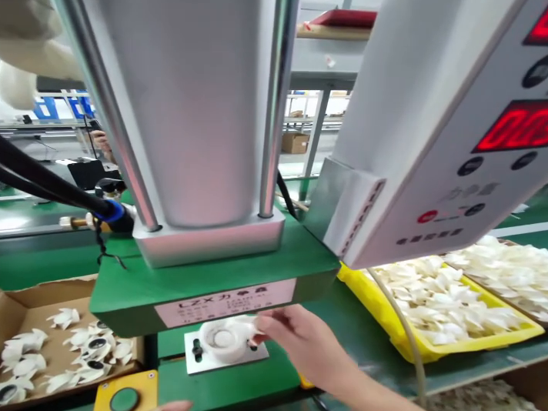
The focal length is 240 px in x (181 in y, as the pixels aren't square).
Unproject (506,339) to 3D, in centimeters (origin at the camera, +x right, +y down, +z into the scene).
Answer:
(31.3, 24.4, 35.2)

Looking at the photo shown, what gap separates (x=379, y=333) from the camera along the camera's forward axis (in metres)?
0.397

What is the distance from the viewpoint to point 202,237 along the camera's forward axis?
11.4 centimetres

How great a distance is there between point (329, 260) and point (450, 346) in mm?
354

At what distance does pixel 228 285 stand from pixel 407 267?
1.467ft

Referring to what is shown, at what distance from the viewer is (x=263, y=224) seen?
0.125 m

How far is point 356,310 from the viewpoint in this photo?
0.435 metres

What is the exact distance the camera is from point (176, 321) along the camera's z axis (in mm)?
108

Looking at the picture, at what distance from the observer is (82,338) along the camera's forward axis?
0.304 meters

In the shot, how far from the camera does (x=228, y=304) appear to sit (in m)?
0.114

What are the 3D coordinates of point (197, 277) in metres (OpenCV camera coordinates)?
(-0.037, 0.047, 0.111)

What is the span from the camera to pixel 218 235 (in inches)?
4.60

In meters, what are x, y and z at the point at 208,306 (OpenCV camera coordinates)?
(-0.032, 0.066, 0.109)

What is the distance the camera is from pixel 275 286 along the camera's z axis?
0.386ft
